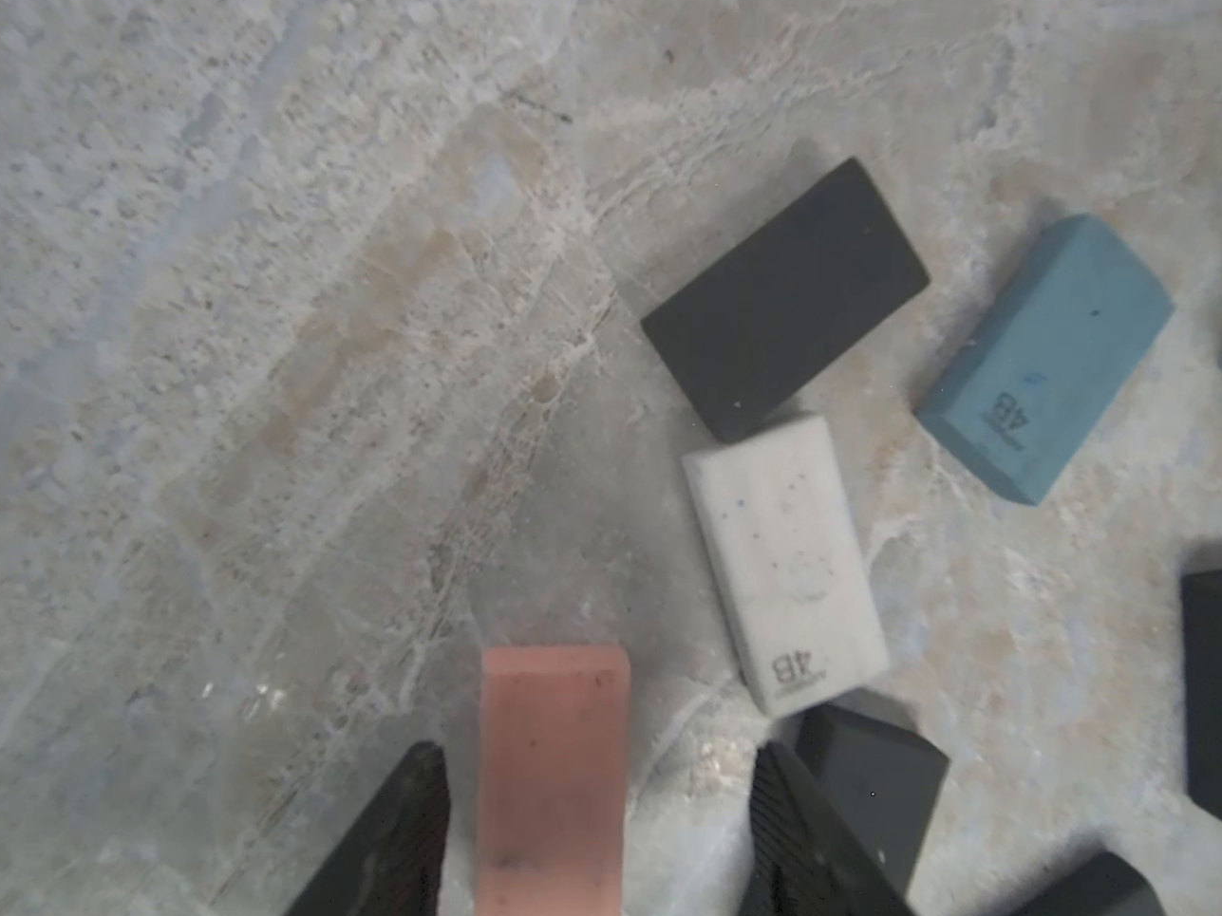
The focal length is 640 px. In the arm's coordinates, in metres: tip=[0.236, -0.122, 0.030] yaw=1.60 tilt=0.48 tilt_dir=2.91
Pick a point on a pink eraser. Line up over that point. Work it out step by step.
Pink eraser: at (554, 794)
Going straight down, the gripper lands at: (598, 740)
Gap right in the image ≈ -0.007 m
Gap up in the image ≈ -0.009 m
Image right, in the arm's axes = (cos(yaw), sin(yaw)) = (cos(1.60), sin(1.60)) = (-0.029, 1.000)
Image up, in the arm's axes = (-sin(yaw), cos(yaw)) = (-1.000, -0.029)
Move = gap right × image right + gap up × image up = -0.007 × (-0.029, 1.000) + (-0.009) × (-1.000, -0.029) = (0.009, -0.007) m
New position = tip + move = (0.236, -0.122) + (0.009, -0.007) = (0.245, -0.129) m
Distance to move = √(0.009² + (-0.007)²) = 0.011 m
Already lined up (within 0.02 m)? 0.011 < 0.02, so yes
